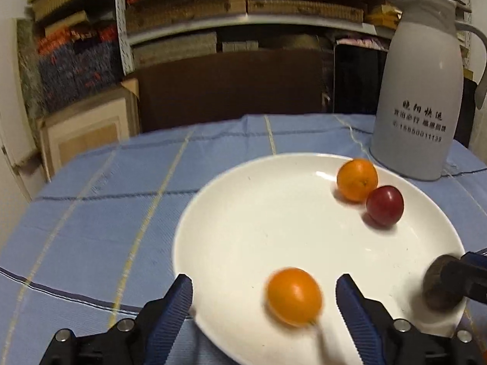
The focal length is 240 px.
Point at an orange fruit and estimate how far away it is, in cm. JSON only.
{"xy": [293, 293], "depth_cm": 13.6}
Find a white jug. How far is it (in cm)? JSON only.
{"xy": [417, 114], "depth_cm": 25.0}
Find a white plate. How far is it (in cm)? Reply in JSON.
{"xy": [272, 213], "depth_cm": 24.2}
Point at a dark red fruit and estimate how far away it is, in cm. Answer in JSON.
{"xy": [385, 201], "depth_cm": 19.9}
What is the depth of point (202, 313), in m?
0.134
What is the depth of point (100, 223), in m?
0.248
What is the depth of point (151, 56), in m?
0.797
